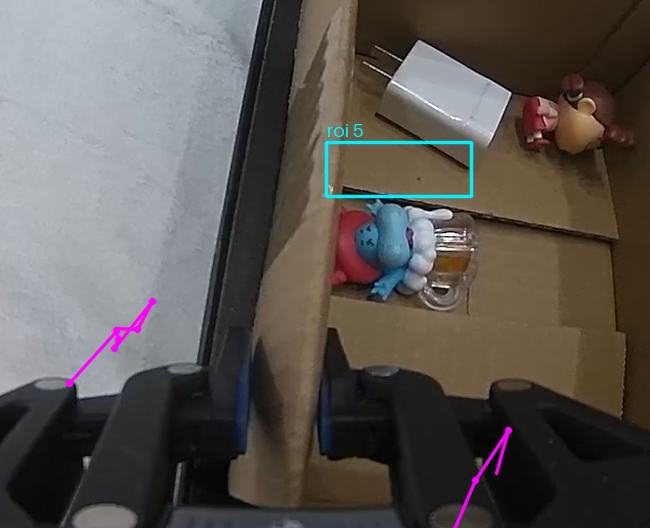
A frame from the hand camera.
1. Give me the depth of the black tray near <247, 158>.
~0.230 metres
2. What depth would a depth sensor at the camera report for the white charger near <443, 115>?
~0.230 metres
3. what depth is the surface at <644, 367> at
~0.222 metres
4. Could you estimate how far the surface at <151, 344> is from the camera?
~0.208 metres
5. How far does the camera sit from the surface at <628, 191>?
~0.246 metres
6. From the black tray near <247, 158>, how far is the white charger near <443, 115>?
~0.078 metres
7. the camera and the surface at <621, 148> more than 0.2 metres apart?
yes
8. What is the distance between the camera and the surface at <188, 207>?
~0.228 metres
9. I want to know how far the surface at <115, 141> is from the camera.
~0.230 metres
